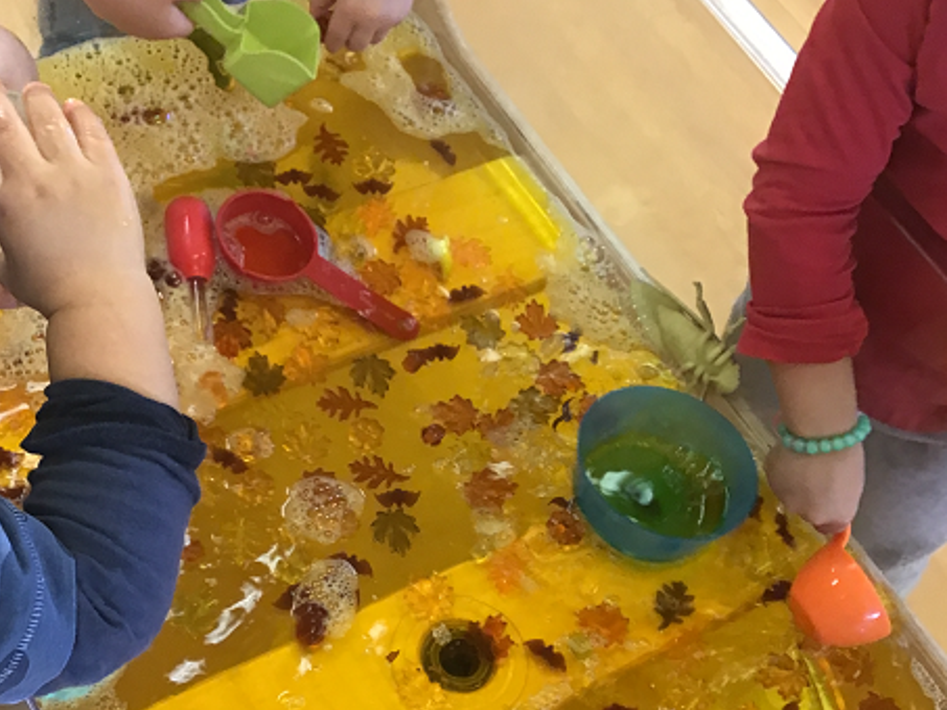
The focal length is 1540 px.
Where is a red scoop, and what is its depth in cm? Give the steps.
Position in the image: (297, 255)
Endpoints: (222, 207), (414, 335)
Size in pixels = sqrt((414 - 222)^2 + (335 - 207)^2) = 231 px
True size: about 15.1 cm
Distance from the camera = focal length * true size / size in pixels = 1540 * 15.1 / 231 = 100.7 cm
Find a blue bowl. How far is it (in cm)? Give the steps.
Position in the image: (672, 429)
Endpoints: (590, 408), (741, 523)
Size in pixels = sqrt((741 - 590)^2 + (523 - 408)^2) = 190 px
True size: about 11.9 cm
Distance from the camera = focal length * true size / size in pixels = 1540 * 11.9 / 190 = 96.5 cm
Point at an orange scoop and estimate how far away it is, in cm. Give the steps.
Position in the image: (837, 598)
Endpoints: (814, 554), (862, 644)
Size in pixels = sqrt((862 - 814)^2 + (644 - 554)^2) = 102 px
True size: about 6.2 cm
Distance from the camera = focal length * true size / size in pixels = 1540 * 6.2 / 102 = 93.6 cm
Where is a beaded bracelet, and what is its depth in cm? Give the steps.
Position in the image: (826, 443)
Endpoints: (780, 441), (868, 433)
Size in pixels = sqrt((868 - 780)^2 + (441 - 433)^2) = 88 px
True size: about 5.2 cm
Distance from the camera = focal length * true size / size in pixels = 1540 * 5.2 / 88 = 91.0 cm
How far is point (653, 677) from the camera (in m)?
0.926
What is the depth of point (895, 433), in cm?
93.5
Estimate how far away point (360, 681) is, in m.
0.898
